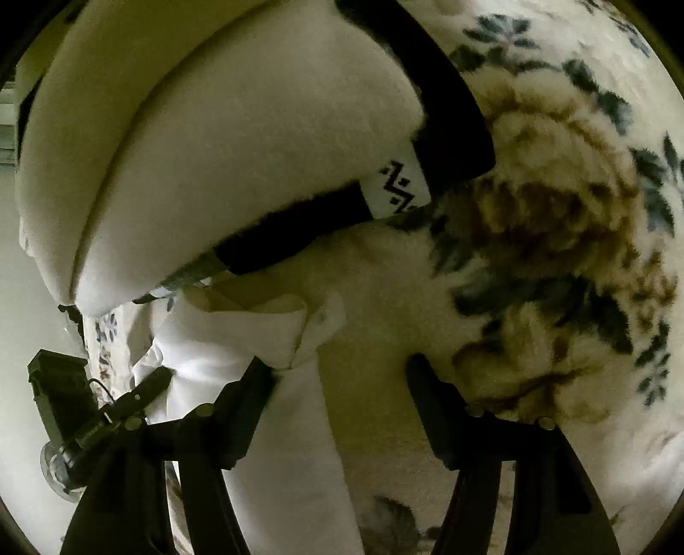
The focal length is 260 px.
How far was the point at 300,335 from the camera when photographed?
0.348 ft

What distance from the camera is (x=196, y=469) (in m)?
0.046

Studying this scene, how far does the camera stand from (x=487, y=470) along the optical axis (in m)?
0.047

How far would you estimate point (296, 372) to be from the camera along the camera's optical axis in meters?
0.109

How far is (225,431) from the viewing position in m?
0.066

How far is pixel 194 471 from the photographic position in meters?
0.045

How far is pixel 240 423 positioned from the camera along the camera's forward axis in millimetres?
78

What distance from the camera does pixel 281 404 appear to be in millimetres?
105

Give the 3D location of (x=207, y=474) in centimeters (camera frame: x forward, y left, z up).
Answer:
(4.6, 3.5, -4.7)

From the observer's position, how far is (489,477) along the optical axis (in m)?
0.045
